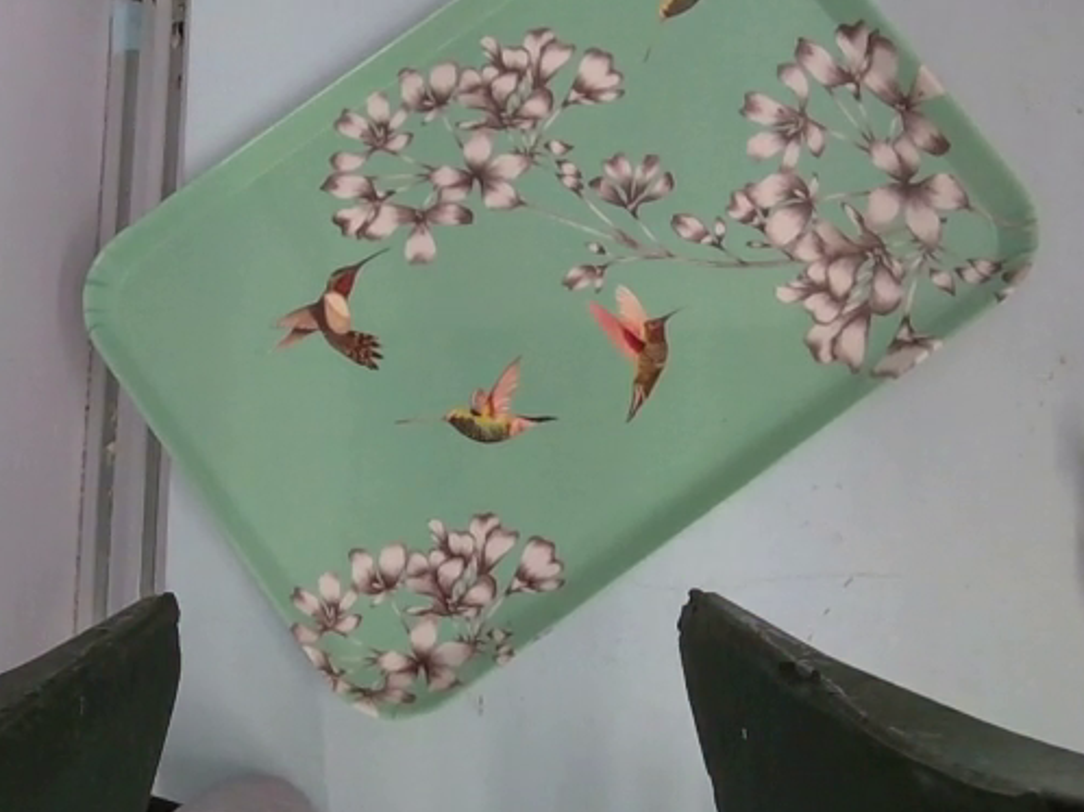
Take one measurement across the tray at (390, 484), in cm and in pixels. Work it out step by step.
Physical size: about 44.7 cm
Opposite edges: (218, 516), (893, 29)
Apparent size = sqrt((893 - 218)^2 + (516 - 29)^2) = 832 px
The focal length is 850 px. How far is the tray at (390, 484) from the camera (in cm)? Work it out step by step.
Distance from the camera = focal length * physical size / apparent size = 850 * 44.7 / 832 = 45.7 cm
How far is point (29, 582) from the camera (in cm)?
44.4
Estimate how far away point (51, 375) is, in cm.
45.5
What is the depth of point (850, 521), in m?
0.450
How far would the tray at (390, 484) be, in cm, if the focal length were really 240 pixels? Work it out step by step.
Distance from the camera = focal length * physical size / apparent size = 240 * 44.7 / 832 = 12.9 cm
